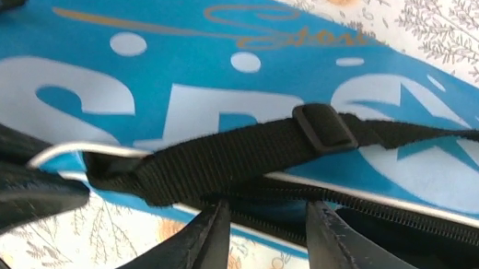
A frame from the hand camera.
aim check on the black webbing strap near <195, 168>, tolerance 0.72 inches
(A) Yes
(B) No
(B)
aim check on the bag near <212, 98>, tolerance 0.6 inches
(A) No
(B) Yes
(A)
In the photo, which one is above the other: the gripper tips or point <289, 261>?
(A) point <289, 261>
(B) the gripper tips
(B)
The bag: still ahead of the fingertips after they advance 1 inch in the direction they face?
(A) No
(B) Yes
(B)
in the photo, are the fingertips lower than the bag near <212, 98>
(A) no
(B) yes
(B)
